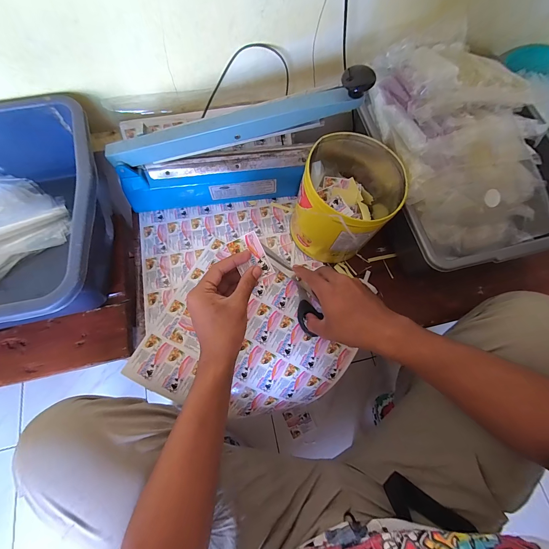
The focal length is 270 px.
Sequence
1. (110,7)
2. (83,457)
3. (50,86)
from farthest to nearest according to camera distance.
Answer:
(50,86)
(110,7)
(83,457)

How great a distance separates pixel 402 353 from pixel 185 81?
562mm

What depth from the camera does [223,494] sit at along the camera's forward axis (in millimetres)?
353

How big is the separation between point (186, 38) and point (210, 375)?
50.6cm

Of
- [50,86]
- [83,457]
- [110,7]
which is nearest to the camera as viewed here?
[83,457]

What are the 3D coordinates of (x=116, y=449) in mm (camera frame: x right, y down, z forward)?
(-179, 198, 309)

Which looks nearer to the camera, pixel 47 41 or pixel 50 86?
pixel 47 41

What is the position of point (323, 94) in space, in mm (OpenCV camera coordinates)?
(71, -260, 391)

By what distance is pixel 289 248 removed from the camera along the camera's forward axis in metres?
0.510

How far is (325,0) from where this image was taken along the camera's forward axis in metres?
0.422

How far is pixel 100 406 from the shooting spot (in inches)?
12.96

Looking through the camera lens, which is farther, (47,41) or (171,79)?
(171,79)

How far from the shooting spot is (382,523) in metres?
0.328

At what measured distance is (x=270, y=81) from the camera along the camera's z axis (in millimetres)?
515

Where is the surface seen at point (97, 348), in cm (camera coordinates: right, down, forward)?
(-29.3, 12.2, 44.9)

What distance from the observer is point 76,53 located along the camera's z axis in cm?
40.9

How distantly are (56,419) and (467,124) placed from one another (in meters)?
0.641

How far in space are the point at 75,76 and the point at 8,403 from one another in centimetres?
76.7

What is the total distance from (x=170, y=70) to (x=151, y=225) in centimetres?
26.7

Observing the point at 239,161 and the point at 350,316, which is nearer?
the point at 350,316

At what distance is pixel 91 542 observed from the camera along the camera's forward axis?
11.41 inches

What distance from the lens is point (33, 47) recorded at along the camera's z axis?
0.392 meters

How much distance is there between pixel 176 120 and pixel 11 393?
2.551 ft
